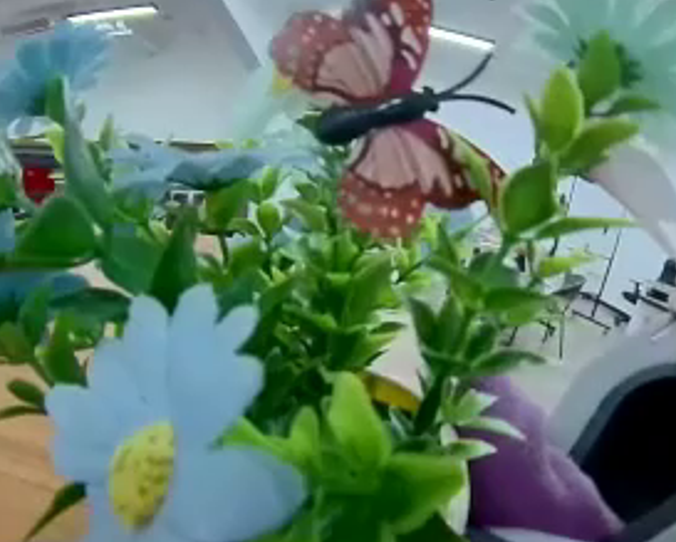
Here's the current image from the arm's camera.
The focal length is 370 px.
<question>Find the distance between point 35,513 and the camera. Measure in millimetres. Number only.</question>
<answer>108</answer>
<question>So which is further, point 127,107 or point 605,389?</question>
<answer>point 127,107</answer>
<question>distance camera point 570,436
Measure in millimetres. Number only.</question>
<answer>124</answer>
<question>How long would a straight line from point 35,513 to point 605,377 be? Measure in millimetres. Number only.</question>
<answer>251</answer>
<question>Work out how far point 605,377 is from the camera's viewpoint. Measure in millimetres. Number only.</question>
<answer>135</answer>
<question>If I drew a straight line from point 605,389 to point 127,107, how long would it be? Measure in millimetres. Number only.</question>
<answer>5563</answer>
